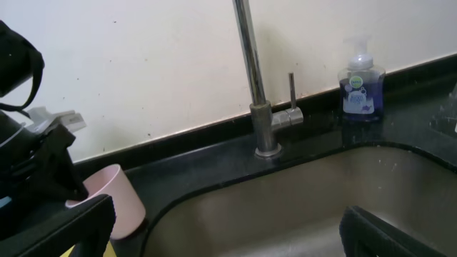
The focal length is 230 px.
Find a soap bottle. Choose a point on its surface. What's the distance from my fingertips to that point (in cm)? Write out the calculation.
Where the fingertips would meet: at (228, 213), depth ≈ 9.7 cm
Soap bottle: at (360, 78), depth ≈ 46.9 cm
Ahead = object depth - fingertip depth = 46.9 - 9.7 = 37.2 cm
Right of the fingertips ≈ 26.9 cm
Down from the fingertips ≈ -14.1 cm
Distance = √(ahead² + right² + down²) = √(37.2² + 26.9² + (-14.1)²) = 48.0 cm
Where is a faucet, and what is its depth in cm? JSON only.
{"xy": [268, 121], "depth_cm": 42.0}
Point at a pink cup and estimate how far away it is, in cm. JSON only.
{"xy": [97, 182], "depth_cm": 34.1}
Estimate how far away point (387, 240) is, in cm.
7.1
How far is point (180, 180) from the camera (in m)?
0.437
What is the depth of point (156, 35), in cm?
44.6
